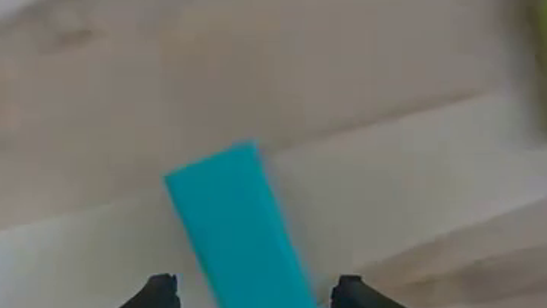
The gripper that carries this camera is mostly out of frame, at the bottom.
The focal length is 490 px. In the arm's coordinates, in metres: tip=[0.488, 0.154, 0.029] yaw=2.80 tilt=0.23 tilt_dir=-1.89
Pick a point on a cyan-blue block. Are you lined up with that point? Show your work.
Cyan-blue block: pixel (223, 196)
Going straight down, the gripper lands at: (251, 276)
Gap right in the image ≈ -0.007 m
Gap up in the image ≈ 0.021 m
Image right, in the arm's axes = (cos(yaw), sin(yaw)) = (cos(2.80), sin(2.80)) = (-0.942, 0.335)
Image up, in the arm's axes = (-sin(yaw), cos(yaw)) = (-0.335, -0.942)
Move = gap right × image right + gap up × image up = -0.007 × (-0.942, 0.335) + 0.021 × (-0.335, -0.942) = (0.000, -0.022) m
Target = tip + move = (0.488, 0.154) + (0.000, -0.022) = (0.488, 0.132) m
Distance to move = √(0.000² + (-0.022)²) = 0.022 m
Lined up (within 0.02 m)? 0.022 ≥ 0.02, so no
